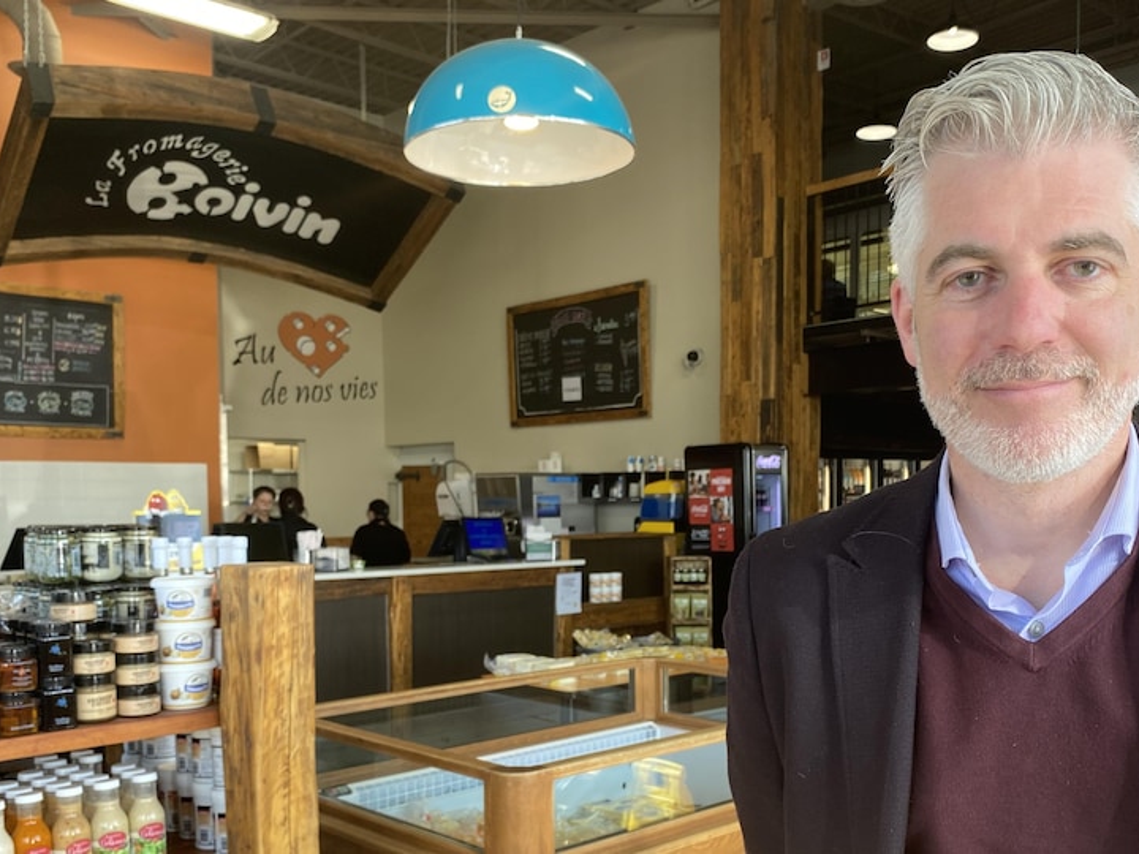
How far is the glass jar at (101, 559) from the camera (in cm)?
242.2
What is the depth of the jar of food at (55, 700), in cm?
197.0
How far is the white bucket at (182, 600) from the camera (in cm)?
215.6
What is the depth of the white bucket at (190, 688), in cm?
212.5
